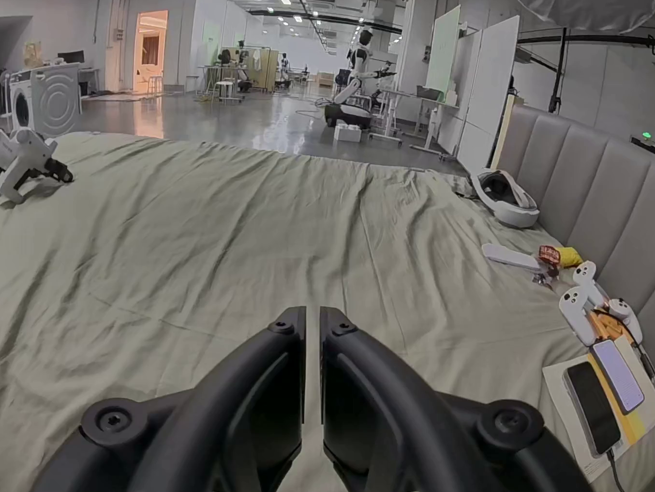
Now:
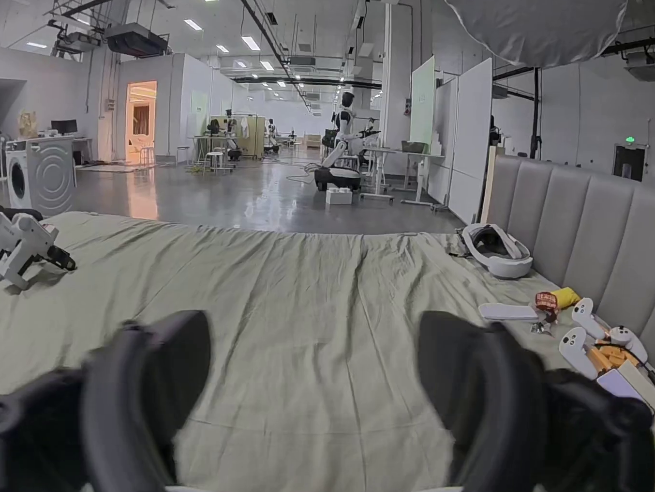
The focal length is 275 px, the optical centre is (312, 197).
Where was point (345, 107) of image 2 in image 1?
[362, 45]
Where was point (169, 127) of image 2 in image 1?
[178, 57]
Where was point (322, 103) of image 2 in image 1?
[339, 43]
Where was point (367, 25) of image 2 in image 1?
out of view
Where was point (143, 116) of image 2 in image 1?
[153, 46]
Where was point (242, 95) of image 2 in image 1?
[256, 28]
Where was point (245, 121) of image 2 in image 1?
[257, 54]
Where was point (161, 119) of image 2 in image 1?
[171, 49]
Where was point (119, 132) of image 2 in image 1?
[127, 62]
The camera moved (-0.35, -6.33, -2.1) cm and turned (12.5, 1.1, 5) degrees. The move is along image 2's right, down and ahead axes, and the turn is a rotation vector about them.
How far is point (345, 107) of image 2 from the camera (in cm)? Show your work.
Match in image 1: (362, 45)
Lens distortion: too large to triangulate
Depth by eye ≈ 407.8 cm
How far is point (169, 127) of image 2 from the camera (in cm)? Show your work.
Match in image 1: (178, 57)
Lens distortion: too large to triangulate
Depth by eye ≈ 625.2 cm
